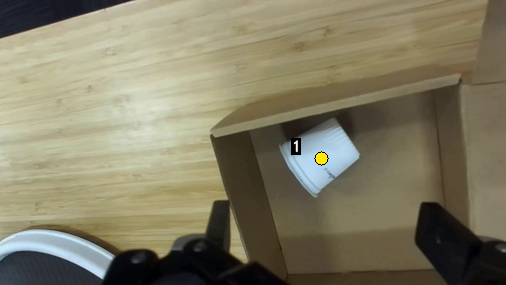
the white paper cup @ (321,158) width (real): 4.7 centimeters
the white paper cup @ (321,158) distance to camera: 24.6 centimeters
